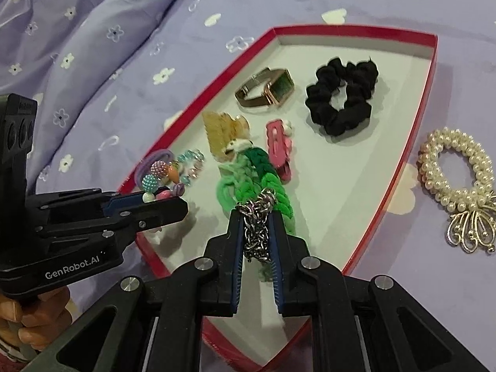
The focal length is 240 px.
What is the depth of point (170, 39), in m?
0.463
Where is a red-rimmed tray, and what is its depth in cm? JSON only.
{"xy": [386, 107], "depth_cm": 17.0}
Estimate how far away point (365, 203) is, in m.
0.135
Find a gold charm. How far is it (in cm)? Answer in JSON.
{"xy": [461, 183], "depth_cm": 10.9}
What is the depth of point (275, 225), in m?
0.110
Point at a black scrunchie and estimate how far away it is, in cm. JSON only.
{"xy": [341, 101], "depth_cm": 19.2}
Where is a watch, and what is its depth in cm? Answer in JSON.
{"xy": [268, 91], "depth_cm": 21.7}
